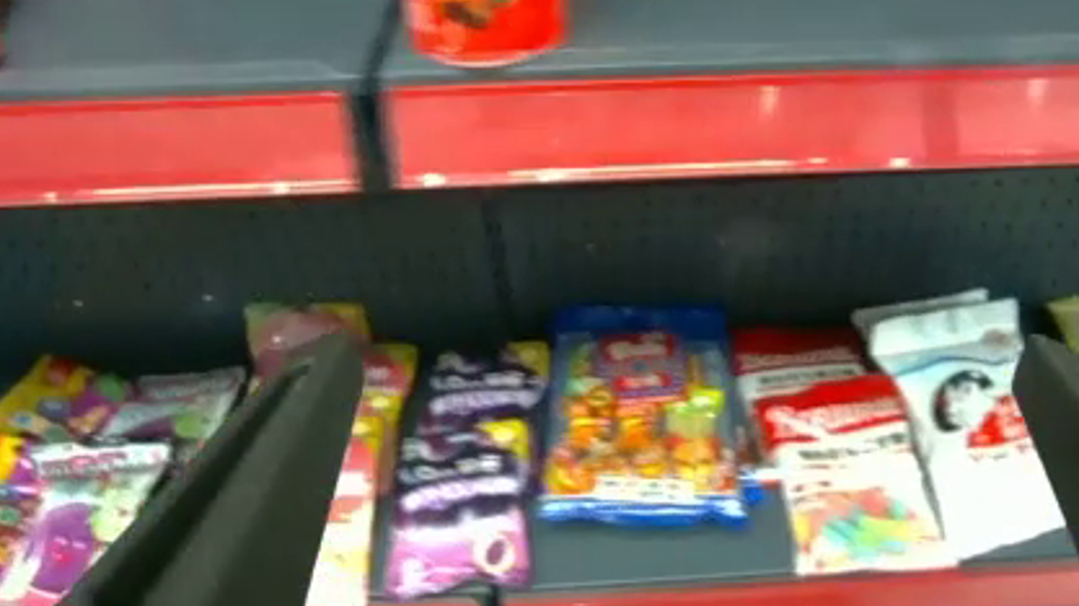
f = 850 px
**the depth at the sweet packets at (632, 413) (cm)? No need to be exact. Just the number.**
70

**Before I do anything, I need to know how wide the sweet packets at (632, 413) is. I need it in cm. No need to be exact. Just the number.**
16

